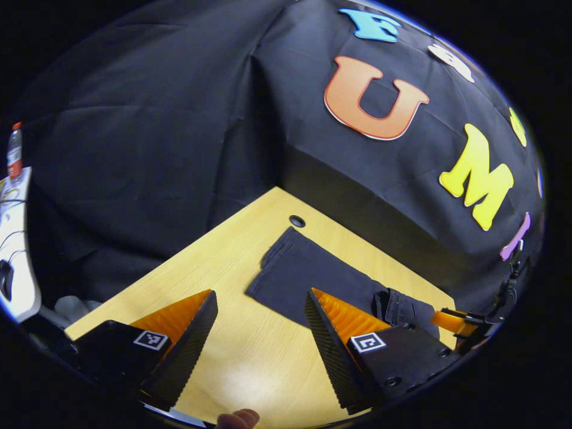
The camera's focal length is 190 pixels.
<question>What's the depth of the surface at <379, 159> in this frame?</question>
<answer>18.7 in</answer>
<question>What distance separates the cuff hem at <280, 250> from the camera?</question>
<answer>16.8 in</answer>
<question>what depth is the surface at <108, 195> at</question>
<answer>16.8 in</answer>
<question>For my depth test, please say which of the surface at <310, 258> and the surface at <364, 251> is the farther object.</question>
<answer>the surface at <364, 251></answer>
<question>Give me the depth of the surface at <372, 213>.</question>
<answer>22.1 in</answer>
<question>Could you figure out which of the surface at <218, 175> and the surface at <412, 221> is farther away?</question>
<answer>the surface at <218, 175></answer>
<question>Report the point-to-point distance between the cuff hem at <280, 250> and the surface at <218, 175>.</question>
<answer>17.0 in</answer>
